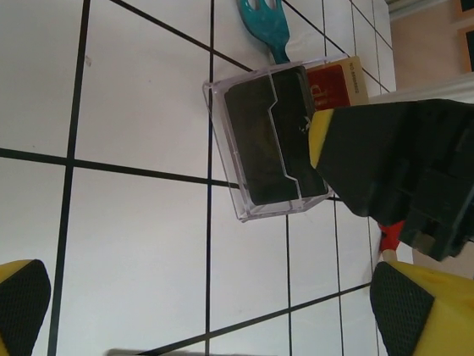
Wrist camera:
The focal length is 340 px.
tool tip to the teal hand fork, distance please Answer: 270 millimetres
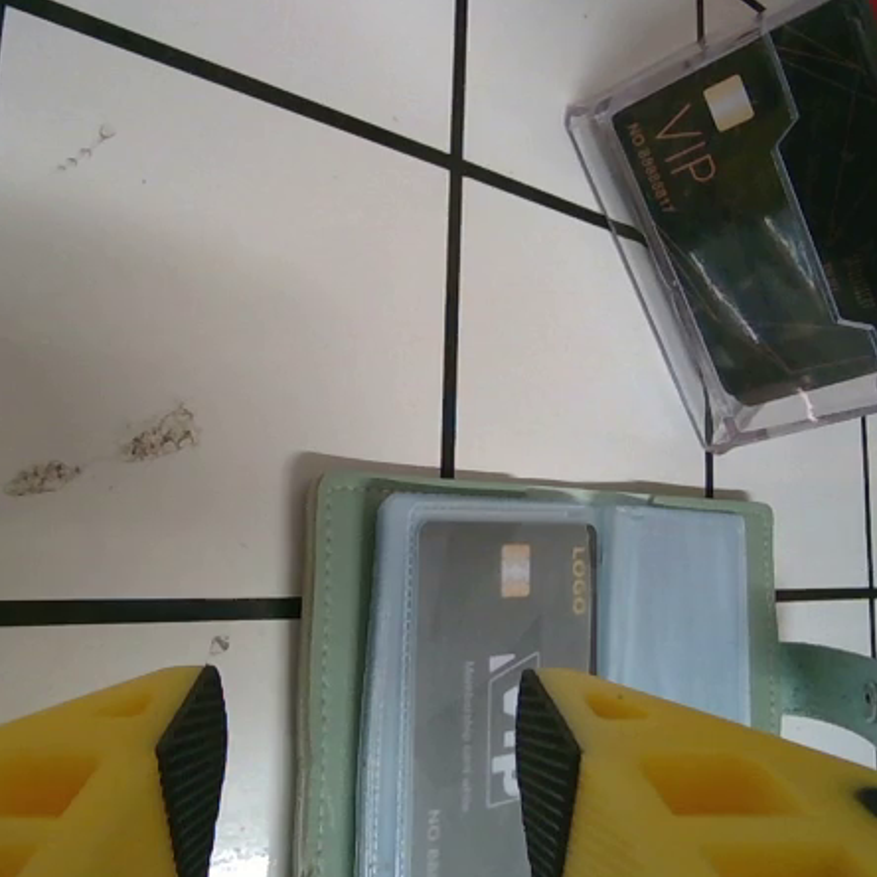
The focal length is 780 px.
tool tip to the black VIP card @ (743, 212), distance please Answer: 165 millimetres
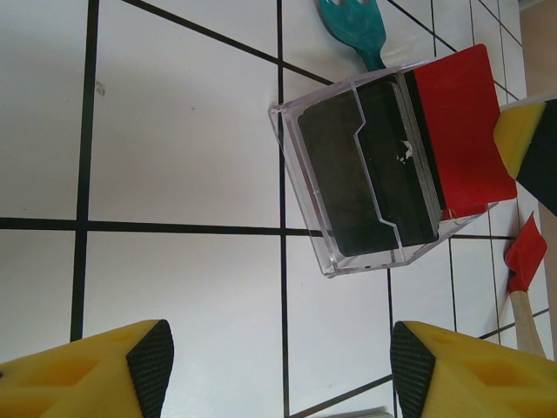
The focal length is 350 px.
tool tip to the teal hand fork, distance please Answer: 235 millimetres
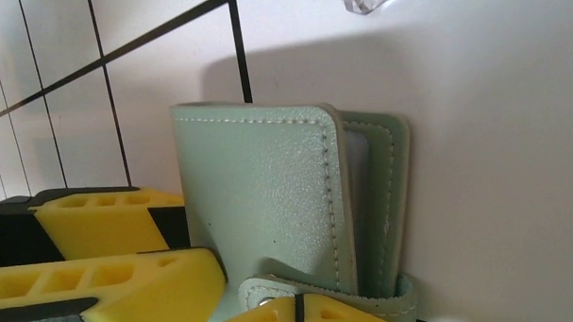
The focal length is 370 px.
tool tip to the card holder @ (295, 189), distance please Answer: 32 millimetres
